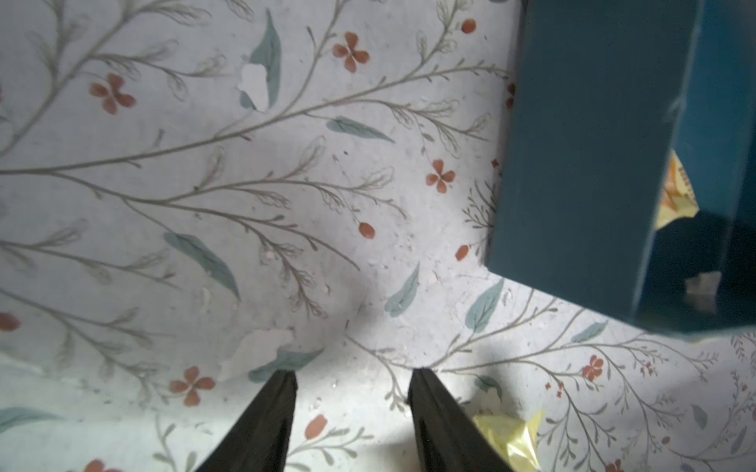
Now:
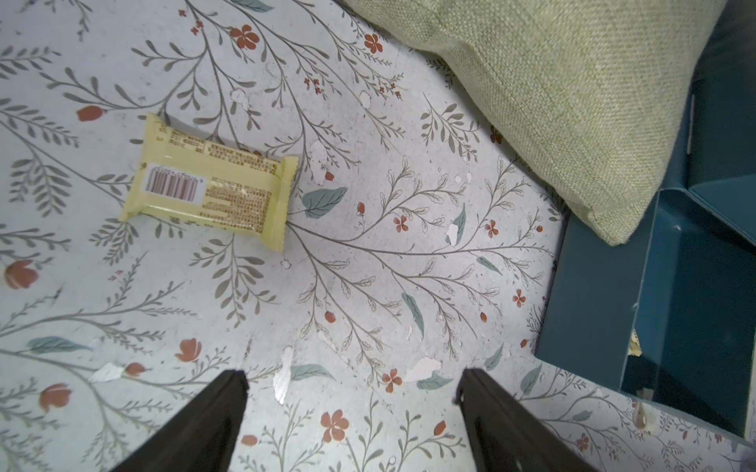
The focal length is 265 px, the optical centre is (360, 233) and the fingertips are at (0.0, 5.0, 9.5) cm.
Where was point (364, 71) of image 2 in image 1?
out of view
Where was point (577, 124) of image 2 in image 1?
out of view
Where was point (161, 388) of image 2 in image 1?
out of view
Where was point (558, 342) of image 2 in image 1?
[520, 238]
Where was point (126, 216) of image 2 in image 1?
out of view
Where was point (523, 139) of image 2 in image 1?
out of view
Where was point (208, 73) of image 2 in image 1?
out of view
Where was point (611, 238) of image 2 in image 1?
out of view
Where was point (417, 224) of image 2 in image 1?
[157, 85]
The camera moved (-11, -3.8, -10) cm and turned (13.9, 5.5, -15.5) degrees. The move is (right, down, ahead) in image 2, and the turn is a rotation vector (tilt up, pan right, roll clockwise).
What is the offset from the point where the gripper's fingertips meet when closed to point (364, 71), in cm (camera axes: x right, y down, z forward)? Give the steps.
In image 1: out of view, so can't triangulate
Depth by eye: about 19.0 cm
Right of the camera: about 0.3 cm
Down from the camera: about -10.9 cm
From the fingertips = (right, down, depth) - fingertips = (0.3, -10.9, 19.0) - (0.0, 5.0, 9.5) = (0.3, -15.9, 9.5) cm
Between the fingers? no
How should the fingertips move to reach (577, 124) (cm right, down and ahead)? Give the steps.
In image 1: out of view, so can't triangulate
Depth by eye: about 14.8 cm
Right of the camera: about 12.3 cm
Down from the camera: about -5.8 cm
From the fingertips = (right, down, depth) - fingertips = (12.3, -5.8, 14.8) - (0.0, 5.0, 9.5) = (12.3, -10.8, 5.3) cm
Between the fingers? no
